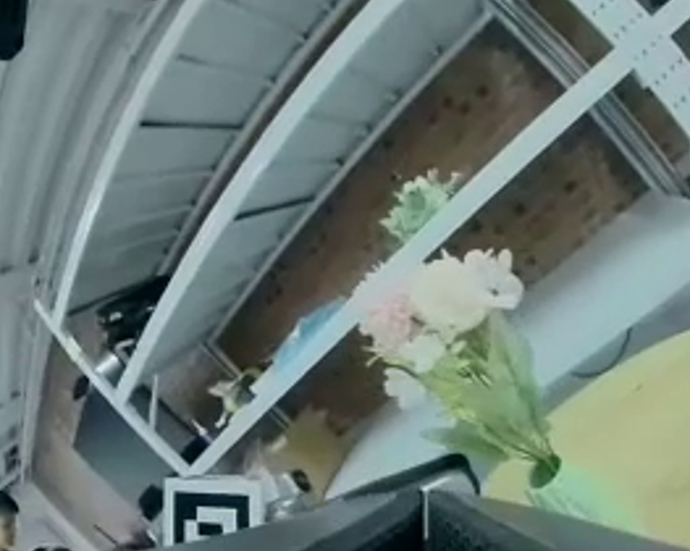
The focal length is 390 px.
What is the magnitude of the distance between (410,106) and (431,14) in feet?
1.663

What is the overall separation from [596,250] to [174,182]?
1.561 m

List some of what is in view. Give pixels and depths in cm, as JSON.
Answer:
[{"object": "flowers", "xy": [444, 310], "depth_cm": 21.4}]

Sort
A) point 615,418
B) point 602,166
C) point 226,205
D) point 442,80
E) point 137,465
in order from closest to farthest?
point 615,418 < point 226,205 < point 602,166 < point 442,80 < point 137,465

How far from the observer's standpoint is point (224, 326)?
6.480ft

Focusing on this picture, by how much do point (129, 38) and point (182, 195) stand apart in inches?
30.74

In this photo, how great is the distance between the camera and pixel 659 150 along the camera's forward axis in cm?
103.2

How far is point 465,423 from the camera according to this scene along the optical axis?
0.232 metres

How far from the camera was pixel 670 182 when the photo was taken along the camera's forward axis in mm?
1032

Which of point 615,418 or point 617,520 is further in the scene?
point 615,418

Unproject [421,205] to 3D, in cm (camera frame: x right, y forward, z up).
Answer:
(19.0, 99.7, 18.0)

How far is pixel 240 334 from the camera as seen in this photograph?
2.005m

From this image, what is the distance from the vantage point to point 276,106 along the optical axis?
5.240 feet

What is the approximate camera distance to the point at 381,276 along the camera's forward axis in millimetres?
923

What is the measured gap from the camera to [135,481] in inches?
84.85

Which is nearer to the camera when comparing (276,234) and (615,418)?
(615,418)

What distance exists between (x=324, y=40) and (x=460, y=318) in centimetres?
155.0

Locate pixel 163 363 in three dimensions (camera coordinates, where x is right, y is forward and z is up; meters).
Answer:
(-0.763, 1.622, -0.353)
